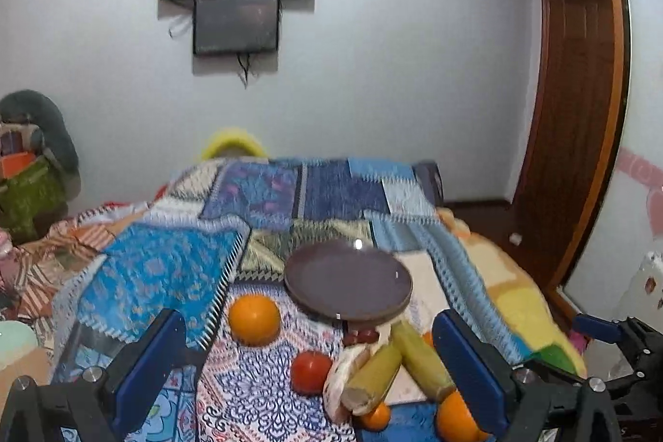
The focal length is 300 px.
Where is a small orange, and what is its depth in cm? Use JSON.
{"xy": [254, 315], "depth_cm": 33.2}
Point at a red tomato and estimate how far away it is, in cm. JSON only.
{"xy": [310, 367], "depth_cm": 27.3}
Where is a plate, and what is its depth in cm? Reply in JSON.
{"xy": [342, 280], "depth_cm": 44.5}
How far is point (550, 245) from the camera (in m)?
1.58
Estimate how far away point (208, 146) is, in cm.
139.7
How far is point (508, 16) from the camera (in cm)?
131.1
